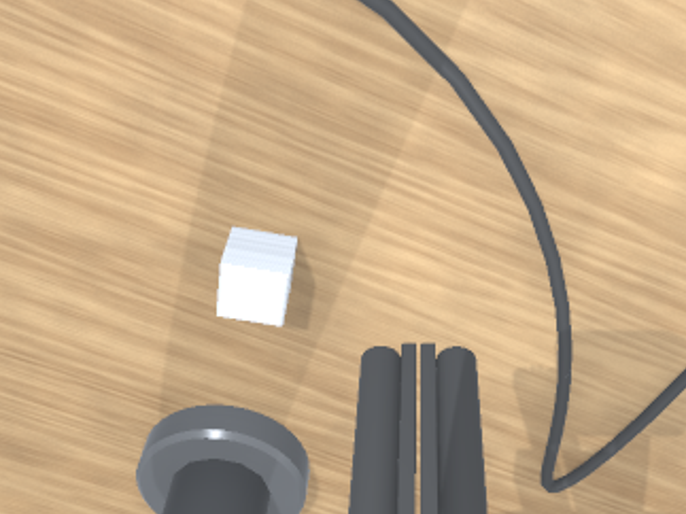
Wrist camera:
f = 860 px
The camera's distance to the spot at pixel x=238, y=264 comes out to 35.8 cm.
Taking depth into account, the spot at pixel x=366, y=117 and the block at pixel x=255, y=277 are 7.9 cm apart.
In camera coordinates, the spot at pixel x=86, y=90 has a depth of 34.7 cm.
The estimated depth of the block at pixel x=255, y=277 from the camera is 35.9 cm.
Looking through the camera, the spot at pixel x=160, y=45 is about 33.3 cm away.
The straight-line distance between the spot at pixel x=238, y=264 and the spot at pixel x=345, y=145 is 6.5 cm.
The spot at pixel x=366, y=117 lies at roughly 34.4 cm from the camera.
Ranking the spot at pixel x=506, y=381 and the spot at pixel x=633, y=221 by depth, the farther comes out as the spot at pixel x=506, y=381.
